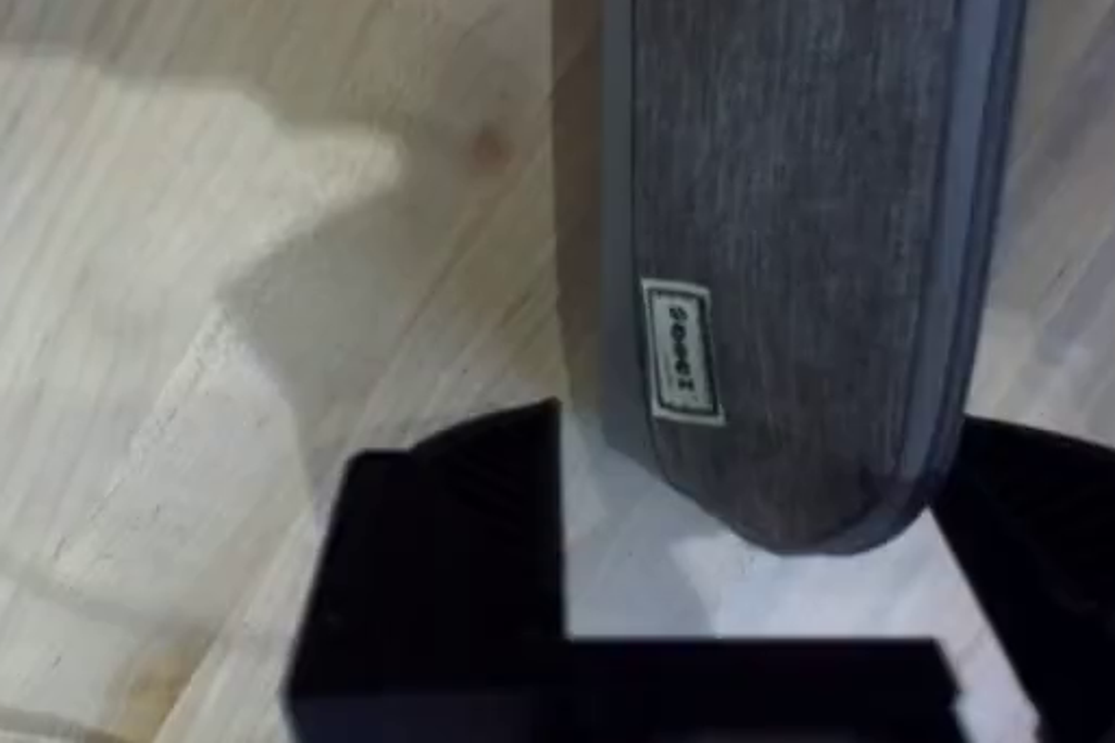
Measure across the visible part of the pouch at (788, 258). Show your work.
Actual size ≈ 8.6 cm
Edge pixels: (603, 258), (990, 258)
Apparent size = 990 − 603 = 387 px
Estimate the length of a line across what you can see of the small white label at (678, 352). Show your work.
Actual size ≈ 1.5 cm
Edge pixels: (648, 355), (709, 350)
Apparent size = √((709 − 648)² + (355 − 350)²) = 61 px
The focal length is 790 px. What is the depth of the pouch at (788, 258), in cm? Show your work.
Depth = focal length × actual size / apparent size = 790 × 8.6 / 387 = 17.6 cm
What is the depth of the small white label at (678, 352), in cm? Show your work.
Depth = focal length × actual size / apparent size = 790 × 1.5 / 61 = 19.4 cm
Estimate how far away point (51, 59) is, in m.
0.182
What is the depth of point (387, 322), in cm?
21.7
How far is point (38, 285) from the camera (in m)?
0.193
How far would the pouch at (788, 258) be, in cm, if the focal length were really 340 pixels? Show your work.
Depth = focal length × actual size / apparent size = 340 × 8.6 / 387 = 7.6 cm
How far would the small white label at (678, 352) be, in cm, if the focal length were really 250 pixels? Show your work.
Depth = focal length × actual size / apparent size = 250 × 1.5 / 61 = 6.1 cm
